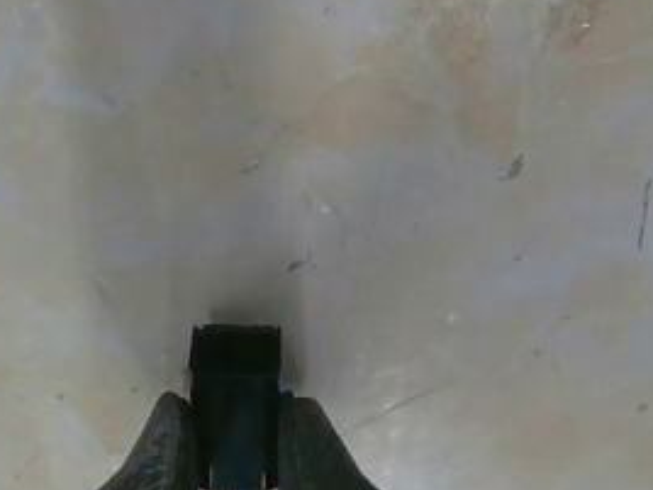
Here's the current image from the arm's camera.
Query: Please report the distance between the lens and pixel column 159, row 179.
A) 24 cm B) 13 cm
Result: B
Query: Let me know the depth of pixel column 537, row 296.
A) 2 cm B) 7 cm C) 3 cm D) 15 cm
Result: D
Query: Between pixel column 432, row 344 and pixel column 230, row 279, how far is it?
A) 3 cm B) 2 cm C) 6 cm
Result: A
